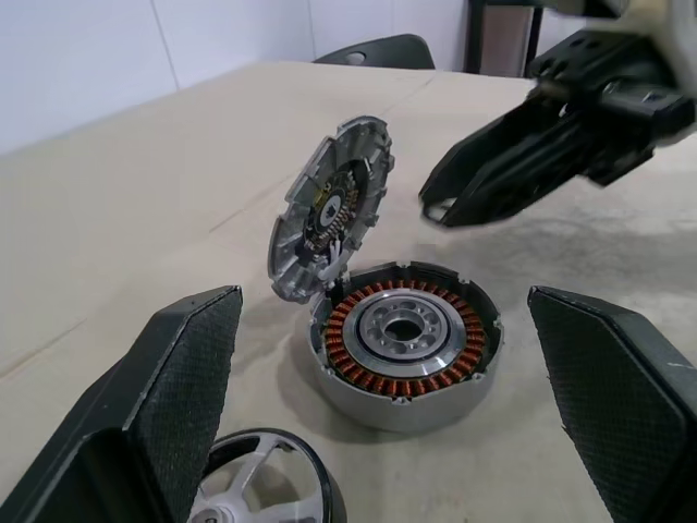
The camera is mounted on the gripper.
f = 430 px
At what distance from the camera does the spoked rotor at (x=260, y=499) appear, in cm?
Somewhere near 16.0 centimetres.
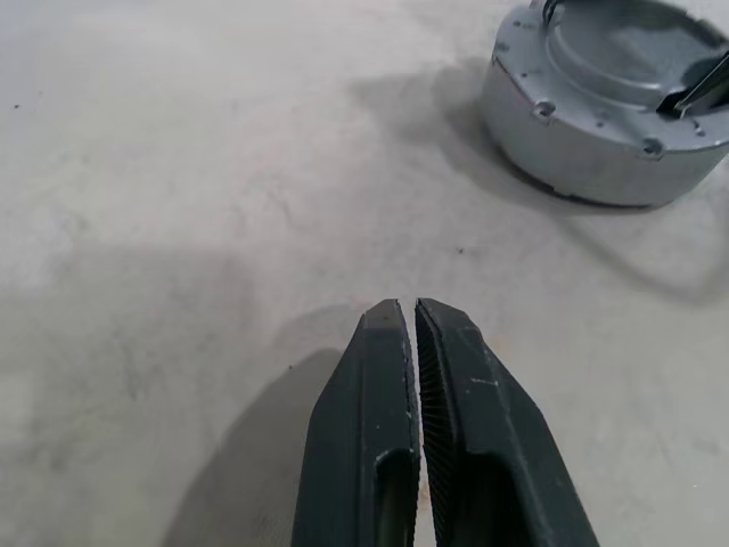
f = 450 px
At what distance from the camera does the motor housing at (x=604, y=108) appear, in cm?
Somewhere near 14.6 centimetres.
